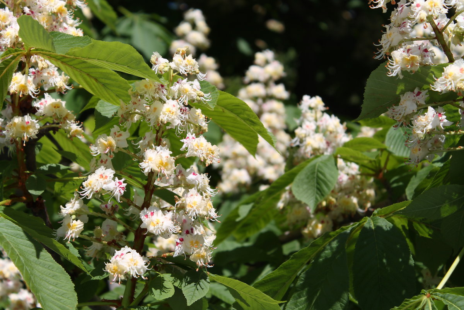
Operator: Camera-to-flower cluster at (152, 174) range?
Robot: 24.0 inches
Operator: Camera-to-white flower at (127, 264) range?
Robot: 22.7 inches
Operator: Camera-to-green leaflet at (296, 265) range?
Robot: 26.2 inches
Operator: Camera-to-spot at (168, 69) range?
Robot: 24.2 inches
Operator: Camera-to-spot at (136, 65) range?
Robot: 22.6 inches
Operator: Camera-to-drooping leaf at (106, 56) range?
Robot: 23.1 inches
